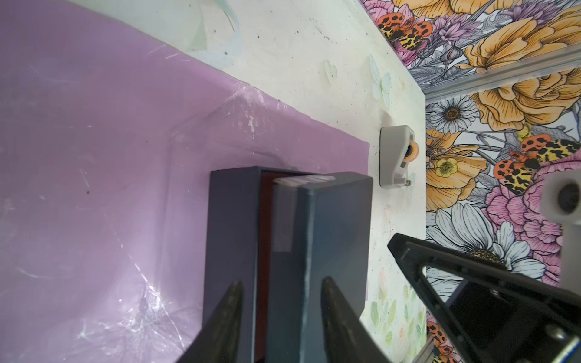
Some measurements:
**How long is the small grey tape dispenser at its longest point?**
0.11 m

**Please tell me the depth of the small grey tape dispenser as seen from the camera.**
0.40 m

